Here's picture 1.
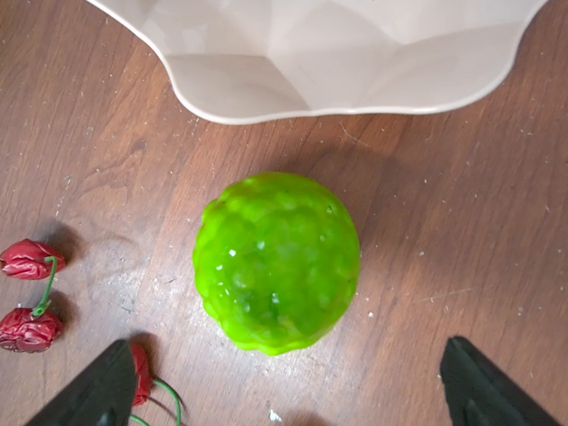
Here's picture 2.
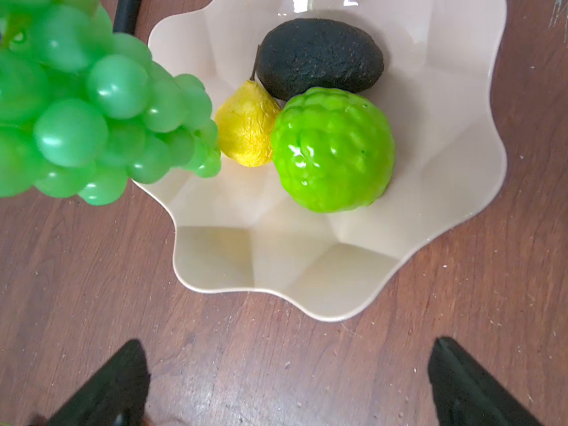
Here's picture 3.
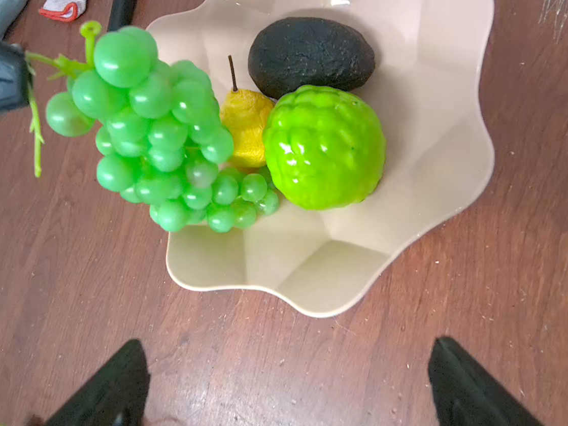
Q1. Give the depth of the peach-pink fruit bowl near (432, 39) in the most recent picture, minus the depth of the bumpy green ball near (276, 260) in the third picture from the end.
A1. 9 centimeters

